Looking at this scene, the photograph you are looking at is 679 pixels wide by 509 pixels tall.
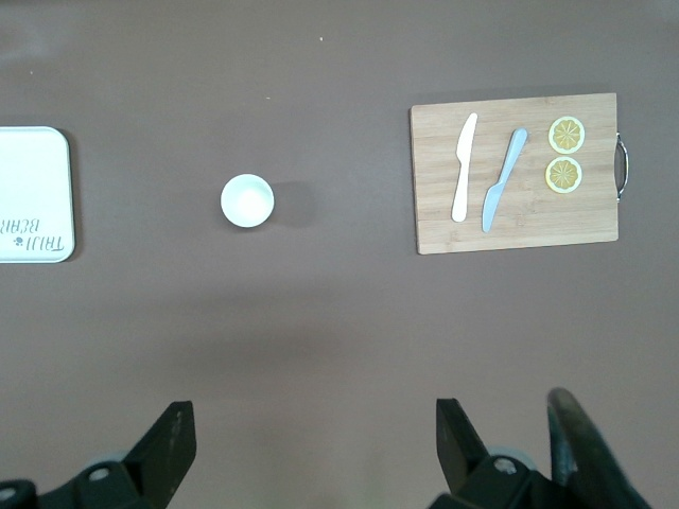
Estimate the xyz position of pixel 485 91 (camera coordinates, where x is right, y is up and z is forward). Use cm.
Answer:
(23.2, 26.6, 66.0)

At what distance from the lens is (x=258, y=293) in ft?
2.25

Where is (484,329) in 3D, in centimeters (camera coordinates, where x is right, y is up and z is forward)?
(24.0, -12.3, 69.1)

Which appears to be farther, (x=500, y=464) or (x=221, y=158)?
(x=221, y=158)

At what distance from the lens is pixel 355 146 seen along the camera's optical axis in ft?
2.19

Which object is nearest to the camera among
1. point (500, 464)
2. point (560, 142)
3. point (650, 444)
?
point (500, 464)

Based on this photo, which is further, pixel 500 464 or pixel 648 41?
pixel 648 41

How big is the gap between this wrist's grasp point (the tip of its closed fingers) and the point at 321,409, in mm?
576

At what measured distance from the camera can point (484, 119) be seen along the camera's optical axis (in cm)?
64.9

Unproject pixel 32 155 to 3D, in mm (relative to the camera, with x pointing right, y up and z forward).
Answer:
(-507, 165, 666)

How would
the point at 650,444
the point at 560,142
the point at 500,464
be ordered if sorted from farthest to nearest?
the point at 650,444 → the point at 560,142 → the point at 500,464

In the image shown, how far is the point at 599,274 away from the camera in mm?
683

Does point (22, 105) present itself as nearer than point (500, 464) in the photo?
No

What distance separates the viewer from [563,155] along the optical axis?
65.3 cm

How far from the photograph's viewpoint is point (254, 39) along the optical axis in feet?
2.15

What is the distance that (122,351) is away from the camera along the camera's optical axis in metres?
0.69

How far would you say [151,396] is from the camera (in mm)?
701

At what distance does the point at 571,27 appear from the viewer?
2.140 feet

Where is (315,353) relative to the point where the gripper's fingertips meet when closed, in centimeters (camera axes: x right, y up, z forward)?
(-3.4, -10.5, 53.1)

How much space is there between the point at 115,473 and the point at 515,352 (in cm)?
69.5

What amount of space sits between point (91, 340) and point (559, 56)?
0.91 meters

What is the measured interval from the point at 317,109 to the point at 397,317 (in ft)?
1.20

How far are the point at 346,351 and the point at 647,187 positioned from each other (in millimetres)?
569

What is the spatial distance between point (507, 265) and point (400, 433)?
1.113ft

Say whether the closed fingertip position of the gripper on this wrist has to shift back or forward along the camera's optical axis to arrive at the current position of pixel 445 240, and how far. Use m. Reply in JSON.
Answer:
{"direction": "forward", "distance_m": 0.503}

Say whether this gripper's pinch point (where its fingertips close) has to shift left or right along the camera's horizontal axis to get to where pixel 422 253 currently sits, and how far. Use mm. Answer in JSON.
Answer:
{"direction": "right", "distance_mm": 143}

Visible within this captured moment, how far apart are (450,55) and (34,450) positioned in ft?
3.19
